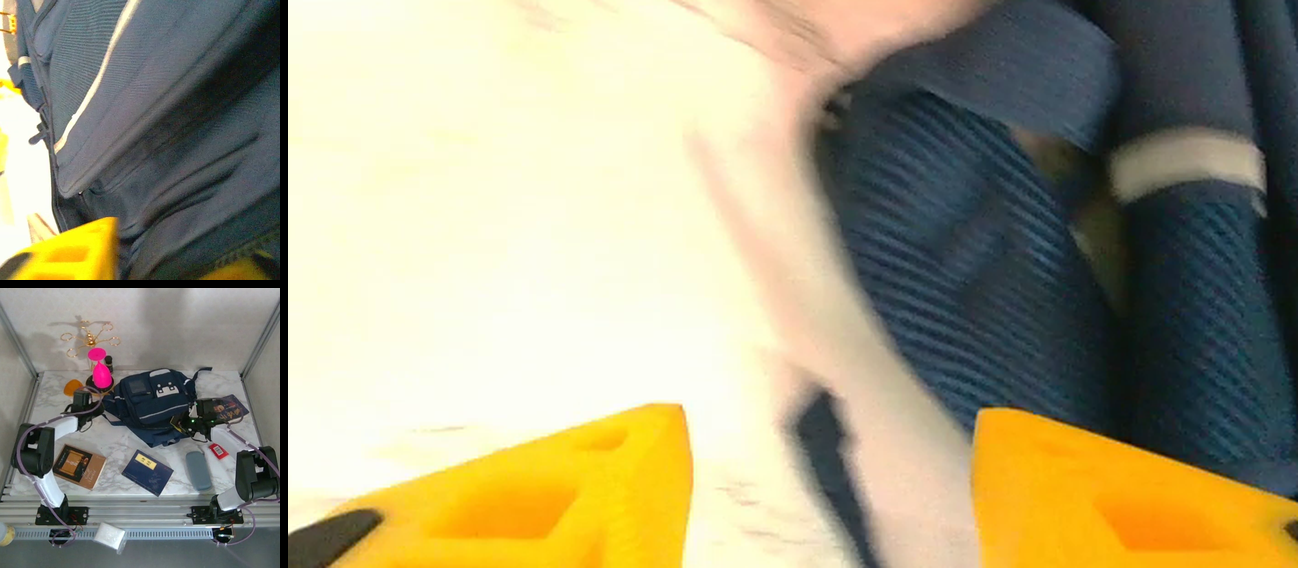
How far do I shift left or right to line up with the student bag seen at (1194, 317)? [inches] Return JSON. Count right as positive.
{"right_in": 3.1}
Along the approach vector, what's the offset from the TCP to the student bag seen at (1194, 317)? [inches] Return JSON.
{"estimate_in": 2.4}
